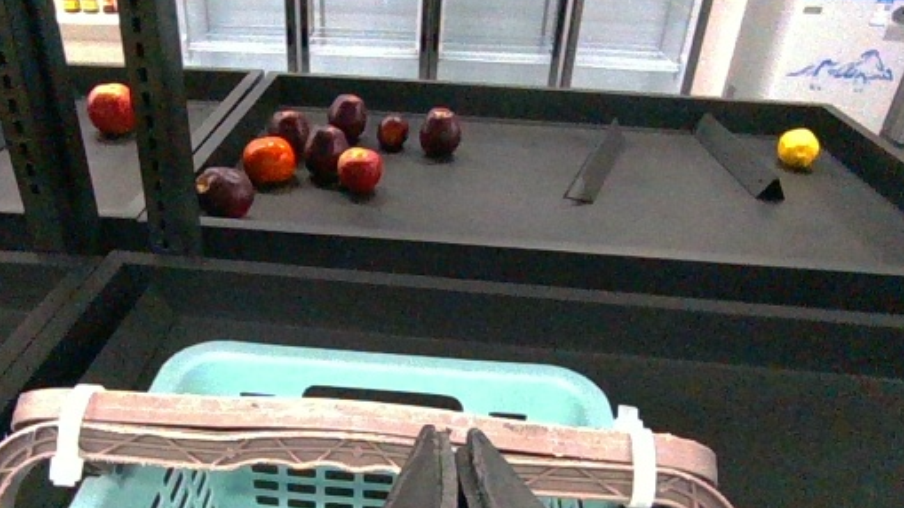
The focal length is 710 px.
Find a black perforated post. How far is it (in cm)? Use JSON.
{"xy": [157, 39], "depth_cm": 68.7}
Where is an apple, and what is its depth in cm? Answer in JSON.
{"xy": [361, 166], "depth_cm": 114.9}
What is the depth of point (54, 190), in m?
0.813
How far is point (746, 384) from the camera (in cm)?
76.5
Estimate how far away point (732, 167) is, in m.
1.319
